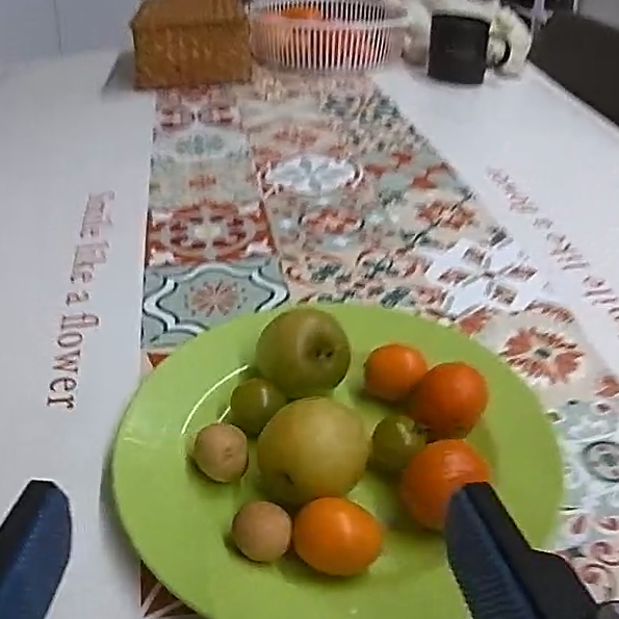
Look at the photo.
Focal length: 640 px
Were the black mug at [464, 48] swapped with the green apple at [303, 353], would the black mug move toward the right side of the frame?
no
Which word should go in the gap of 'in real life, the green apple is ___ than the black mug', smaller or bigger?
smaller
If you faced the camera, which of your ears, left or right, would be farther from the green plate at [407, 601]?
right
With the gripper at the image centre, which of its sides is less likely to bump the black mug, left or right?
left
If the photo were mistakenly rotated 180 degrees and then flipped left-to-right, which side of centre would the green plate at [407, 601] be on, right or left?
right
